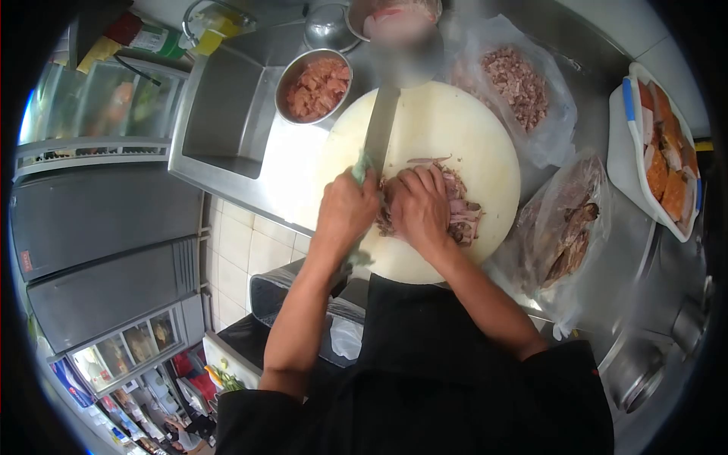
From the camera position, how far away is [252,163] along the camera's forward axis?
0.97 meters

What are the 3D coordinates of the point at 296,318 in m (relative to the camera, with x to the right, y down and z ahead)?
(-0.090, 0.125, 0.277)

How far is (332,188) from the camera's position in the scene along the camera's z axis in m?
0.30

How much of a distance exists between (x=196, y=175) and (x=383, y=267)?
696 mm

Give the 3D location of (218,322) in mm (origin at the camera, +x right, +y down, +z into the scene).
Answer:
(-1458, 993, 1811)

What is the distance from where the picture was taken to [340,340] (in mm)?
1028

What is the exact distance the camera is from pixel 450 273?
32.1 cm

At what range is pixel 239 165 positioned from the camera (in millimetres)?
960

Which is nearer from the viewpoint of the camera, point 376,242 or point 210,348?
point 376,242

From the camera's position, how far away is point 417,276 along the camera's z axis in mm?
409

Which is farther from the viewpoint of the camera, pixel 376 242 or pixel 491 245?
pixel 376 242

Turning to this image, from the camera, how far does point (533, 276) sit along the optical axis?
362mm

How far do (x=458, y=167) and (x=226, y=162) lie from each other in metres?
1.04

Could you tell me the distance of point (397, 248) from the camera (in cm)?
41.2

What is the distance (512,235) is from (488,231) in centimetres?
6.4

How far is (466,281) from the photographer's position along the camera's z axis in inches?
11.93

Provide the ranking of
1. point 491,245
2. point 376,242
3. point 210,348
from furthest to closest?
point 210,348 → point 376,242 → point 491,245

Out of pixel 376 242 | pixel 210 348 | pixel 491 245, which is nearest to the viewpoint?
pixel 491 245

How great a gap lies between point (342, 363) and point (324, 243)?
2.898 feet

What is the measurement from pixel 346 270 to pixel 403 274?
0.13m

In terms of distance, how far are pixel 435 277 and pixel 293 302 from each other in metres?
0.25

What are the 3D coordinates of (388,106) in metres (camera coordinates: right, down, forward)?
(0.040, -0.197, 0.362)
